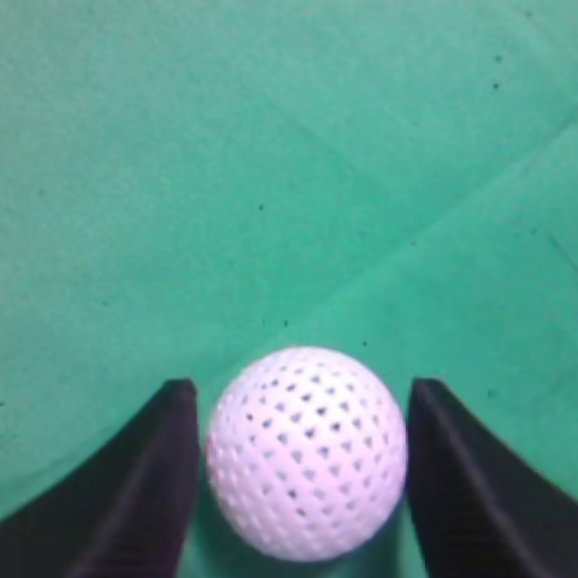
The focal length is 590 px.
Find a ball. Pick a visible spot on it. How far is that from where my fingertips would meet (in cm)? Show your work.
Where the fingertips would meet: at (306, 424), depth ≈ 12.0 cm
Ball: at (308, 452), depth ≈ 9.8 cm
Ahead = object depth − fingertip depth = 9.8 − 12.0 = -2.2 cm
Right of the fingertips ≈ 0.0 cm
Down from the fingertips ≈ -0.1 cm
Total distance = √(ahead² + right² + down²) = √((-2.2)² + 0.0² + (-0.1)²) = 2.2 cm
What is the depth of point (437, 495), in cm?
9.4
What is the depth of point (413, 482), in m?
0.108
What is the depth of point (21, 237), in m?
0.140
